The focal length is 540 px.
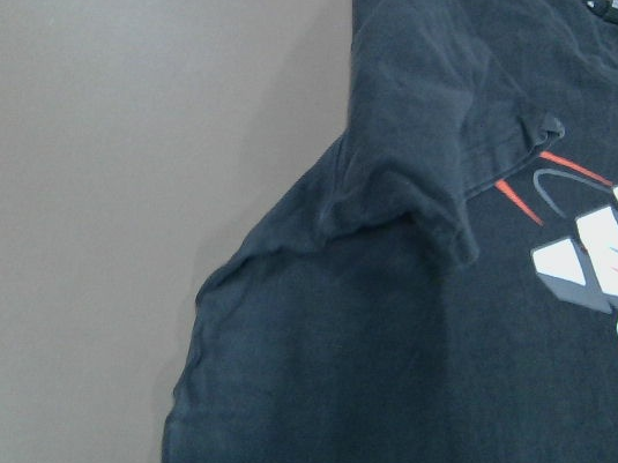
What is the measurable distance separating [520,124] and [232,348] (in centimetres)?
22.2

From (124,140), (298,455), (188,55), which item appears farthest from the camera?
(188,55)

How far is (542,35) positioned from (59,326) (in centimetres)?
35.3

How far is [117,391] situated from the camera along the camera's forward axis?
23.8 cm

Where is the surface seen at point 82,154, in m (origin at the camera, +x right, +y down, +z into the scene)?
(-0.112, -0.038, 0.271)

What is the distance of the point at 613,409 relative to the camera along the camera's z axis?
286 millimetres

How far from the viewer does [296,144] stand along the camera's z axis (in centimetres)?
30.3

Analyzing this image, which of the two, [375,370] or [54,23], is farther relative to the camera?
[54,23]

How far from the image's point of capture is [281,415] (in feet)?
0.81

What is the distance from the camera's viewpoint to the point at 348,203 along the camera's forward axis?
0.27 m

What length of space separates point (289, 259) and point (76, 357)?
0.10 meters

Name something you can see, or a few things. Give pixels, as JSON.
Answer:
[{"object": "folded sleeves", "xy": [425, 137]}]

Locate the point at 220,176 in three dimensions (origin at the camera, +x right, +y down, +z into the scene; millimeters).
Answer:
(-47, -29, 285)

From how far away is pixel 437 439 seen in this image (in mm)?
258

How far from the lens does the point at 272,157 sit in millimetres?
297

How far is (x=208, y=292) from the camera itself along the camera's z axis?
10.12 inches

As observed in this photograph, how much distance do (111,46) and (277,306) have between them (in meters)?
0.17

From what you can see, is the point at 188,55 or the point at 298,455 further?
the point at 188,55
